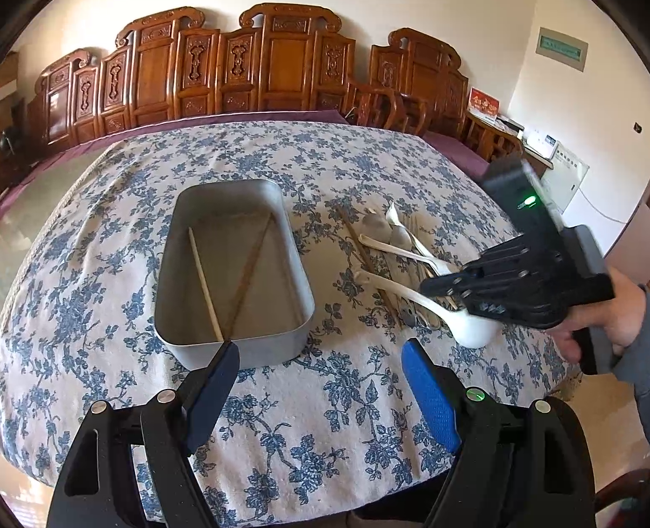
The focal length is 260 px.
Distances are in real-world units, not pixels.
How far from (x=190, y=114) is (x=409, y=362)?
144.1 cm

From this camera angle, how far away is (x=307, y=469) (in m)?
0.146

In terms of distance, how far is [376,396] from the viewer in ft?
0.641

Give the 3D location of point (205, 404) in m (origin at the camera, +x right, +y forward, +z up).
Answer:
(-0.042, 0.074, -0.049)

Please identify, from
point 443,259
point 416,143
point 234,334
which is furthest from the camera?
point 416,143

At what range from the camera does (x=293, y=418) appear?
0.572 feet

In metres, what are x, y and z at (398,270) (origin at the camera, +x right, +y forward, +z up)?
(0.088, 0.304, -0.007)

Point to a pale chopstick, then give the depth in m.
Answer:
[204,285], 0.238 m

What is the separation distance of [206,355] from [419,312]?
21.2cm

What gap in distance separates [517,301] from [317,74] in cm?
140.6

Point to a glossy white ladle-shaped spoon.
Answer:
(468, 321)

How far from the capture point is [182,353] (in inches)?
6.08

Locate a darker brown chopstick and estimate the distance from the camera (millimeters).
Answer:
[250, 271], 267 millimeters

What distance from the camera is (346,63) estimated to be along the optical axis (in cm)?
107.8

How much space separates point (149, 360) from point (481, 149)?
1716 millimetres

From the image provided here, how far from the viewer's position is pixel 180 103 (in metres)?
0.985

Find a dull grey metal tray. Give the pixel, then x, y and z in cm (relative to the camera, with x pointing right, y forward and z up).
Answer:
(304, 285), at (-1.7, 21.3, -1.8)

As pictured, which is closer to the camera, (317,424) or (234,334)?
(317,424)

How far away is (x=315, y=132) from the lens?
2.034ft

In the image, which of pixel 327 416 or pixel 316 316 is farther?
pixel 316 316

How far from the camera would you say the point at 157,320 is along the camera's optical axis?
158 millimetres
